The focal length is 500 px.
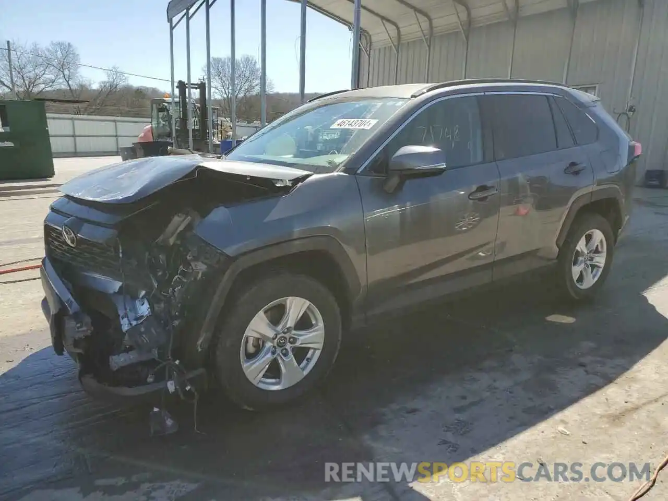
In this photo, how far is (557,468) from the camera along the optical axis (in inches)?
96.2

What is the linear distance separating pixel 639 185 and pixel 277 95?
765 inches

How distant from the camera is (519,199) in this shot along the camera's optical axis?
3.74 meters

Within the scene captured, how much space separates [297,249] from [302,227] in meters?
0.12

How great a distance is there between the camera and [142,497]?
7.37 ft

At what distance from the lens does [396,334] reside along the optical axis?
3990mm

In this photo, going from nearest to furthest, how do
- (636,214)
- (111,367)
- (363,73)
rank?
(111,367), (636,214), (363,73)

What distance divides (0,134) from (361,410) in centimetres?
1428

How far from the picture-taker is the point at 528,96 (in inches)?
160

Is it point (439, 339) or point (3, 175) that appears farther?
point (3, 175)

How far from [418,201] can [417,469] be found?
1.57m

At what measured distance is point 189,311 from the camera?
253 cm

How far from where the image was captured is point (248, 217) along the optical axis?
259cm

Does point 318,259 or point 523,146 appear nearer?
point 318,259

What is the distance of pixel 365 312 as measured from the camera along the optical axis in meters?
3.12

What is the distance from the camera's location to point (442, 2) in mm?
15352

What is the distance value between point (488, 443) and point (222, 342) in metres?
1.49

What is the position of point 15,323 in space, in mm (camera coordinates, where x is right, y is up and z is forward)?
(-2659, -613, 4172)

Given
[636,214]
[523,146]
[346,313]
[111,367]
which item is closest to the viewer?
[111,367]

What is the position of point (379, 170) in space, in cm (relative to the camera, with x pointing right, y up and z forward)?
(28, 50, 309)

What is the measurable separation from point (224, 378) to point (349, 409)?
2.57 ft

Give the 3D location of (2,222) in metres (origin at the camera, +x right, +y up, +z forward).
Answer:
(-5.44, 0.46, 8.18)
